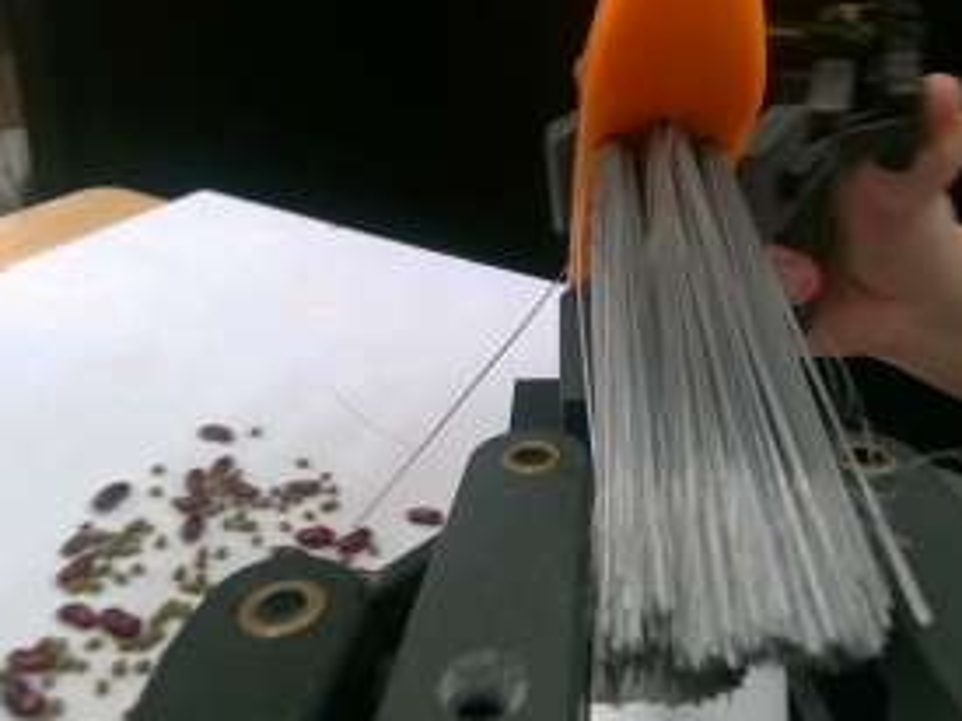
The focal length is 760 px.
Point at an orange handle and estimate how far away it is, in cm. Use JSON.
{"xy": [673, 54], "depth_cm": 10.9}
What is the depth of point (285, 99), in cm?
122.0
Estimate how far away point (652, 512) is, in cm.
6.7
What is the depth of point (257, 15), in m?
1.179
